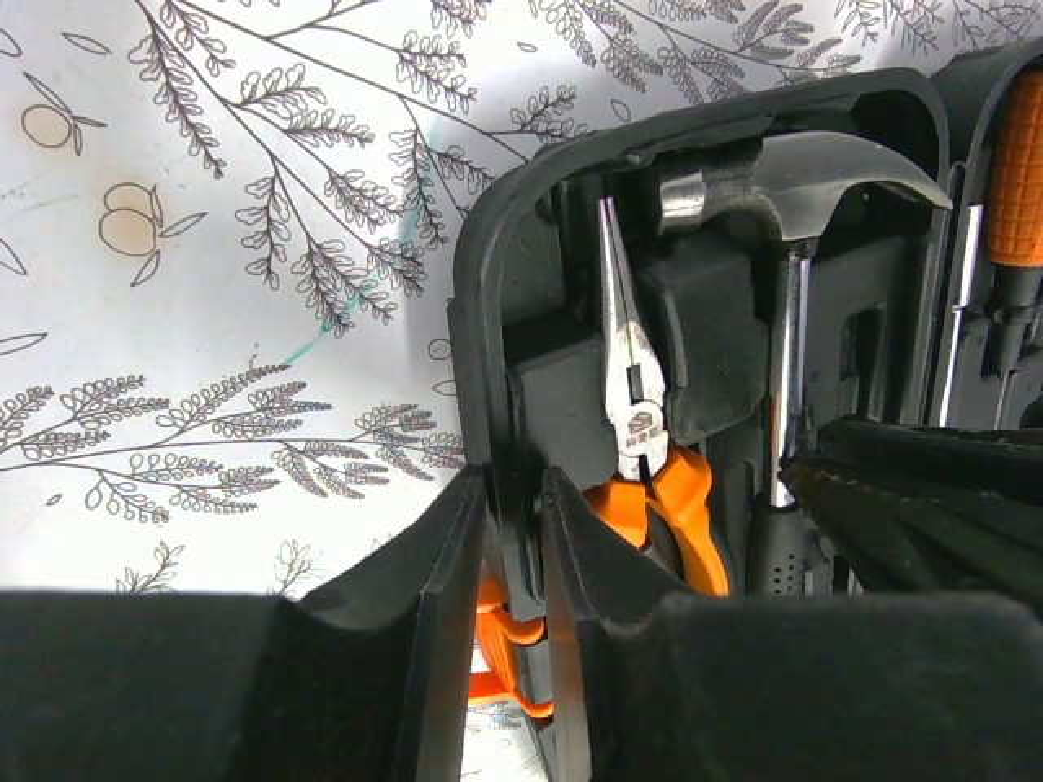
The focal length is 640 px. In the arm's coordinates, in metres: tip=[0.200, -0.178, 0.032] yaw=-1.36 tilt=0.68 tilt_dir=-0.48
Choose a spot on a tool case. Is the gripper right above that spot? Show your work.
Tool case: pixel (892, 354)
Where the gripper would land: (509, 479)
Offset right in the image: about 0.129 m
Offset up in the image: about 0.014 m
Image right, in the arm's axes = (cos(yaw), sin(yaw)) = (cos(-1.36), sin(-1.36)) = (0.209, -0.978)
Image up, in the arm's axes = (-sin(yaw), cos(yaw)) = (0.978, 0.209)
Move = offset right * image right + offset up * image up = 0.129 * (0.209, -0.978) + 0.014 * (0.978, 0.209) = (0.041, -0.123) m
New position = tip + move = (0.200, -0.178) + (0.041, -0.123) = (0.241, -0.301) m
Distance to move = sqrt(0.041^2 + (-0.123)^2) = 0.130 m
Lined up (within 0.02 m)? 0.130 >= 0.02, so no
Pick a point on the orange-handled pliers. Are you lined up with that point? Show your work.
Orange-handled pliers: pixel (660, 476)
Where the gripper would land: (509, 479)
Offset right in the image: about 0.046 m
Offset up in the image: about -0.010 m
Image right, in the arm's axes = (cos(yaw), sin(yaw)) = (cos(-1.36), sin(-1.36)) = (0.209, -0.978)
Image up, in the arm's axes = (-sin(yaw), cos(yaw)) = (0.978, 0.209)
Move = offset right * image right + offset up * image up = 0.046 * (0.209, -0.978) + (-0.010) * (0.978, 0.209) = (0.000, -0.047) m
New position = tip + move = (0.200, -0.178) + (0.000, -0.047) = (0.200, -0.225) m
Distance to move = sqrt(0.000^2 + (-0.047)^2) = 0.047 m
Lined up (within 0.02 m)? 0.047 >= 0.02, so no
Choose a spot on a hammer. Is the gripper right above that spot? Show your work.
Hammer: pixel (791, 180)
Where the gripper would land: (509, 479)
Offset right in the image: about 0.069 m
Offset up in the image: about 0.067 m
Image right, in the arm's axes = (cos(yaw), sin(yaw)) = (cos(-1.36), sin(-1.36)) = (0.209, -0.978)
Image up, in the arm's axes = (-sin(yaw), cos(yaw)) = (0.978, 0.209)
Move = offset right * image right + offset up * image up = 0.069 * (0.209, -0.978) + 0.067 * (0.978, 0.209) = (0.080, -0.053) m
New position = tip + move = (0.200, -0.178) + (0.080, -0.053) = (0.280, -0.231) m
Distance to move = sqrt(0.080^2 + (-0.053)^2) = 0.096 m
Lined up (within 0.02 m)? 0.096 >= 0.02, so no
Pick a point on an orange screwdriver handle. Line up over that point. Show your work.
Orange screwdriver handle: pixel (1016, 204)
Where the gripper would land: (509, 479)
Offset right in the image: about 0.188 m
Offset up in the image: about 0.058 m
Image right, in the arm's axes = (cos(yaw), sin(yaw)) = (cos(-1.36), sin(-1.36)) = (0.209, -0.978)
Image up, in the arm's axes = (-sin(yaw), cos(yaw)) = (0.978, 0.209)
Move = offset right * image right + offset up * image up = 0.188 * (0.209, -0.978) + 0.058 * (0.978, 0.209) = (0.096, -0.172) m
New position = tip + move = (0.200, -0.178) + (0.096, -0.172) = (0.296, -0.350) m
Distance to move = sqrt(0.096^2 + (-0.172)^2) = 0.197 m
Lined up before the move (within 0.02 m)? 0.197 >= 0.02, so no
